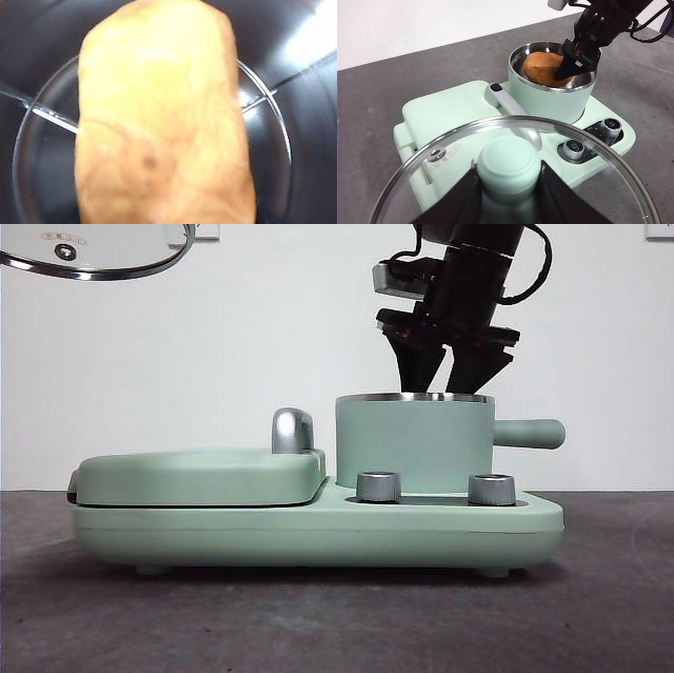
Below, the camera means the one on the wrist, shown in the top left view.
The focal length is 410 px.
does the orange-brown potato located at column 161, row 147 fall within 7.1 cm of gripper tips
yes

